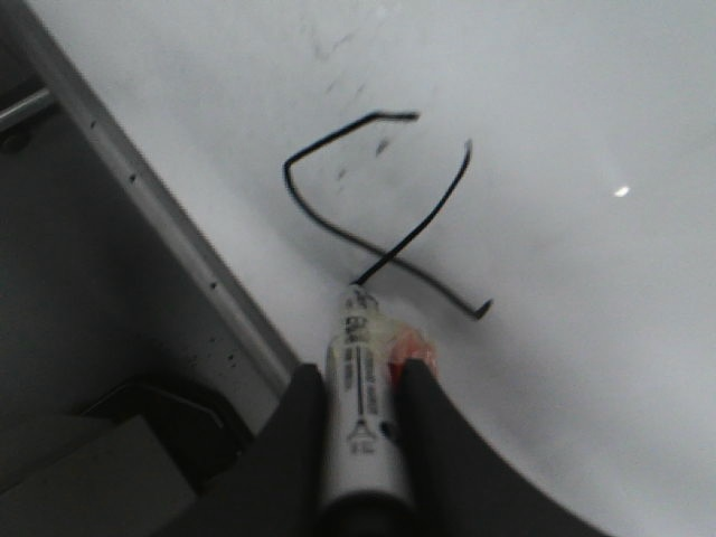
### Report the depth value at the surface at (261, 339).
8.9 in

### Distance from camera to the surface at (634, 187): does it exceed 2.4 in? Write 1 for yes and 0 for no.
1

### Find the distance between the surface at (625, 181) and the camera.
5.8 in

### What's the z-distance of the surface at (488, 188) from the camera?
6.6 in

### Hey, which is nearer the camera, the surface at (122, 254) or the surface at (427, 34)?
The surface at (427, 34)

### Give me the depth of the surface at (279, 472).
2.9 in

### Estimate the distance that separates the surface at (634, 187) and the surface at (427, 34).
2.9 in

